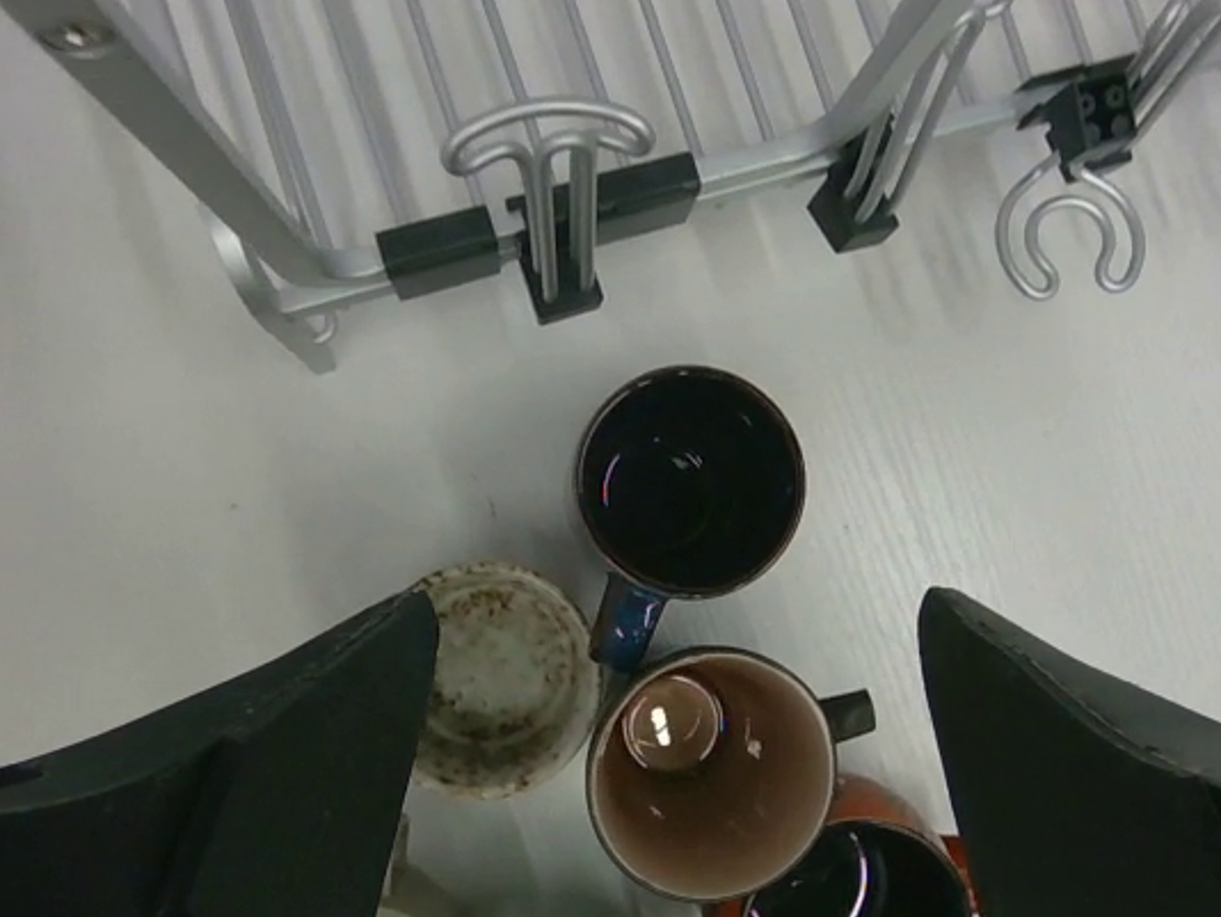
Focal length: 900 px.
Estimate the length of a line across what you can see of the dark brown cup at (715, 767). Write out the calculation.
Actual size ≈ 6.8 cm
Endpoints: (654, 890), (768, 661)
Apparent size = √((768 − 654)² + (890 − 661)²) = 256 px
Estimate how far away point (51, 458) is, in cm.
29.1
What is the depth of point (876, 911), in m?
0.30
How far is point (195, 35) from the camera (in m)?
0.30
